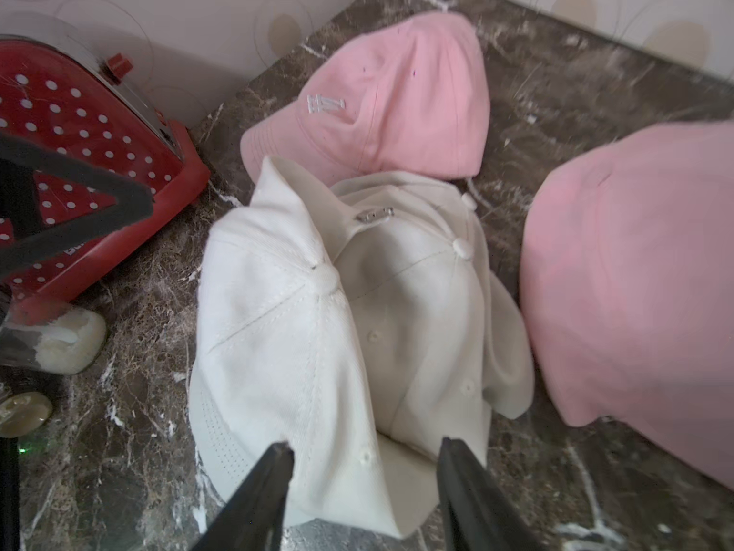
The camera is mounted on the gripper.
the point at 541,387 or the point at 353,23 in front:
point at 541,387
the point at 548,156 z distance from camera (mm):
292
the point at 18,524 camera depth (mm):
286
the point at 391,197 distance to camera (mm):
234
closer one (the point at 547,129, the point at 521,487):
point at 521,487
Euclidean the point at 548,156–the point at 18,524 (mm):
569
the point at 541,387 → the point at 547,129 length (mm):
223
